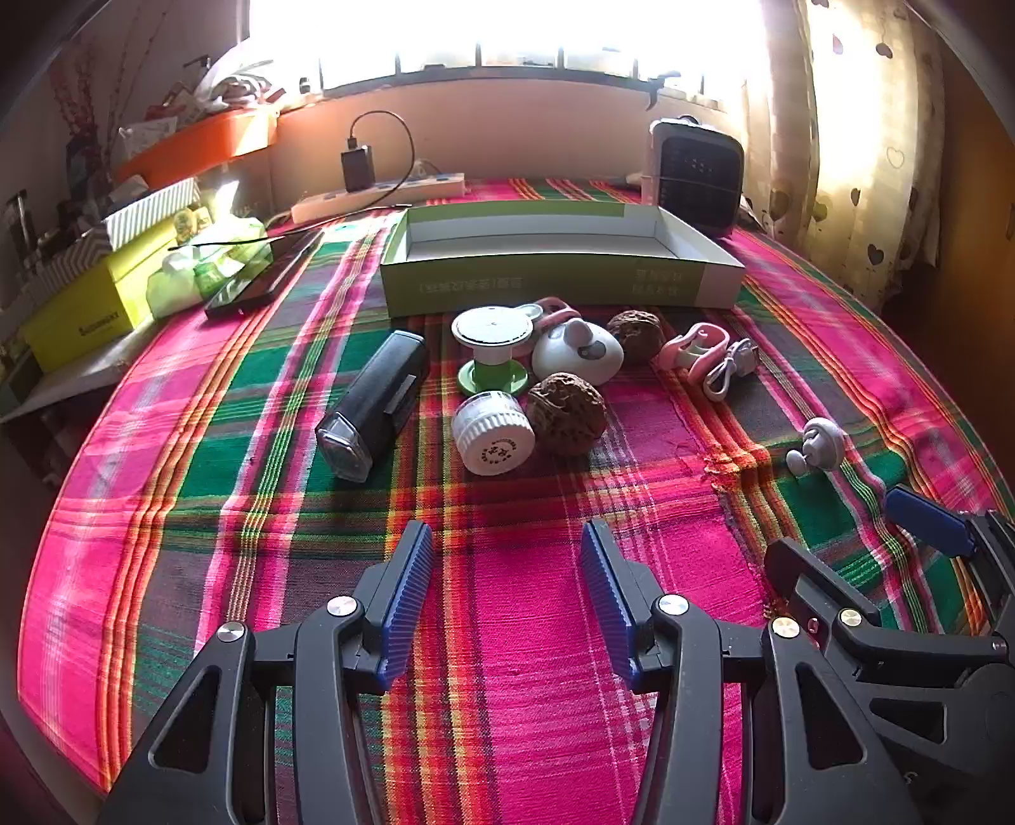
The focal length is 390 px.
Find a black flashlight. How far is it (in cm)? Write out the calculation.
Pixel: (378, 402)
Edges: (349, 385), (403, 424)
Span in the image = √((403 - 349)² + (424 - 385)²) = 67 px
Real span ≈ 2.6 cm
Depth = focal length · real span / span in the image = 390 · 2.6 / 67 = 15.1 cm
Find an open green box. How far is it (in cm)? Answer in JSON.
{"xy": [559, 285], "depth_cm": 22.0}
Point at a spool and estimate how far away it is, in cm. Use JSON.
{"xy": [492, 345], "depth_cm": 14.9}
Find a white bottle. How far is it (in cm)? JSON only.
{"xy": [492, 431], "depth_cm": 12.8}
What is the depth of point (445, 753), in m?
0.08
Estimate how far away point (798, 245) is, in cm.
44.2
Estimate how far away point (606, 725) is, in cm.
8.3
